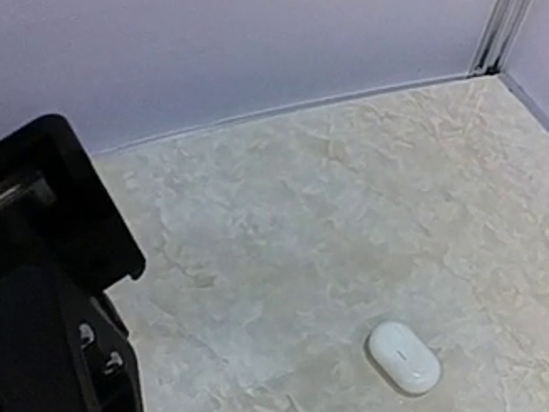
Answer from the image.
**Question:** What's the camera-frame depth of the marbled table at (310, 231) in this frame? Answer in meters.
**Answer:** roughly 0.531m

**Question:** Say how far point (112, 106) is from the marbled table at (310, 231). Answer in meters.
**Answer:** roughly 0.251m

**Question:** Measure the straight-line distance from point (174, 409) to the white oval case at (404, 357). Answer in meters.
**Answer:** roughly 0.184m

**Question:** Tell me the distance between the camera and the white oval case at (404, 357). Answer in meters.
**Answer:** roughly 0.432m

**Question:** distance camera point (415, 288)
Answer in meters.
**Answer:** roughly 0.499m

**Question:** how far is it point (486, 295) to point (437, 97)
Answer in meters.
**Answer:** roughly 0.285m

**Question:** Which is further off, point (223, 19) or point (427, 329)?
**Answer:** point (223, 19)

